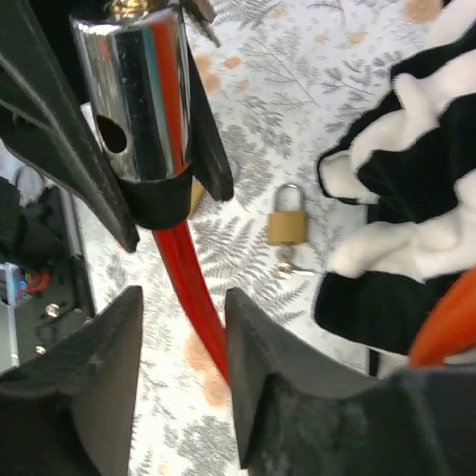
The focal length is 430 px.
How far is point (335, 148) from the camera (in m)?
0.394
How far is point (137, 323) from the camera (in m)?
0.130
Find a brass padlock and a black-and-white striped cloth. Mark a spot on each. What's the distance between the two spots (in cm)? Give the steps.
Brass padlock: at (286, 220), depth: about 41.2 cm
Black-and-white striped cloth: at (472, 148), depth: about 26.6 cm
Gap across the image: about 9.2 cm
Depth gap = 41.2 - 26.6 = 14.6 cm
Distance = sqrt(gap across the image^2 + depth gap^2) = sqrt(9.2^2 + 14.6^2) = 17.3 cm
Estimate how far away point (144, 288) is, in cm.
48.1
